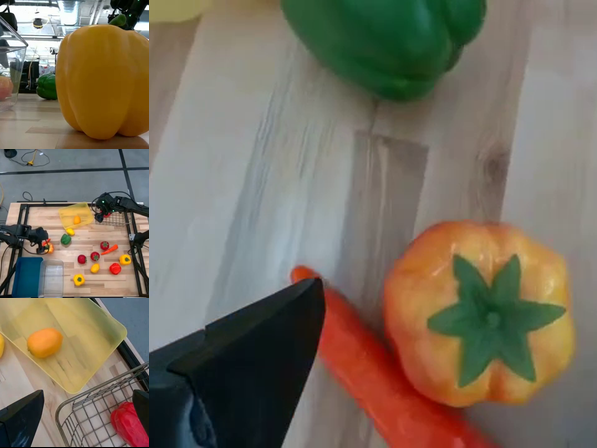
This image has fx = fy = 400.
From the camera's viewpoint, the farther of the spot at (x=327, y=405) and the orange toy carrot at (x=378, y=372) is the spot at (x=327, y=405).
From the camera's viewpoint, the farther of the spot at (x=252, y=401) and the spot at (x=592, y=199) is the spot at (x=592, y=199).
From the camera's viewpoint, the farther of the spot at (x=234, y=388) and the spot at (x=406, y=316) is the spot at (x=406, y=316).
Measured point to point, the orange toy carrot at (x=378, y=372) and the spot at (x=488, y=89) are 6 inches apart.
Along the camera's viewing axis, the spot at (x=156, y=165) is 9 inches out.
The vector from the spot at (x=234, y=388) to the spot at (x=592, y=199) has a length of 8 inches.
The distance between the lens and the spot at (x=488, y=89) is 9 inches.
